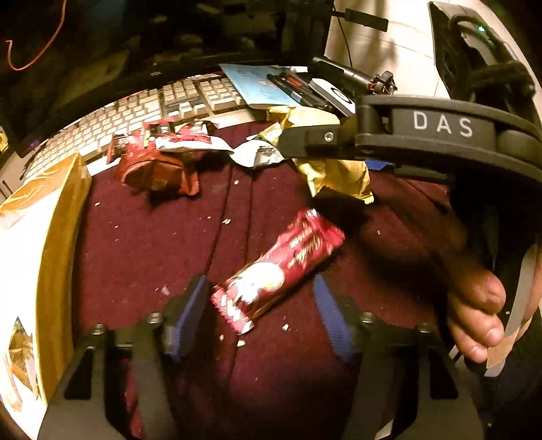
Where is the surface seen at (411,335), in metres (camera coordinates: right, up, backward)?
(0.064, -0.048, -0.062)

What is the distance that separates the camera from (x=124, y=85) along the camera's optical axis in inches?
10.06

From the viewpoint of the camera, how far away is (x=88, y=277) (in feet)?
0.402

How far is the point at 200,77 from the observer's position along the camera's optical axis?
0.306m

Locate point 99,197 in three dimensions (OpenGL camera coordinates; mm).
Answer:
(-179, 28, -179)

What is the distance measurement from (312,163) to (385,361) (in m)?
0.103

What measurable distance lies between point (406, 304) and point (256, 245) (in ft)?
0.385

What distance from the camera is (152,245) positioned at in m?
0.144

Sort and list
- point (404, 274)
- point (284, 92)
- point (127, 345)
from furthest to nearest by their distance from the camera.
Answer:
point (284, 92) → point (404, 274) → point (127, 345)

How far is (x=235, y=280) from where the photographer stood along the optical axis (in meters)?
0.114

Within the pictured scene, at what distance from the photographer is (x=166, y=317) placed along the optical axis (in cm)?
7.5

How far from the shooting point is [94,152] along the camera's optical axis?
0.206 m

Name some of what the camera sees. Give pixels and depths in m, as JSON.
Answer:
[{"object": "red snack bar", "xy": [278, 271], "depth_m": 0.113}]

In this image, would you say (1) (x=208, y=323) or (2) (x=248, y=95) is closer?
(1) (x=208, y=323)

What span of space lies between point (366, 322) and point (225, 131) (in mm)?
254

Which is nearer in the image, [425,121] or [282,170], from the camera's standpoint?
[425,121]

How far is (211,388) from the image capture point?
0.086 metres

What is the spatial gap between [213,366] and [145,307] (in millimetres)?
58
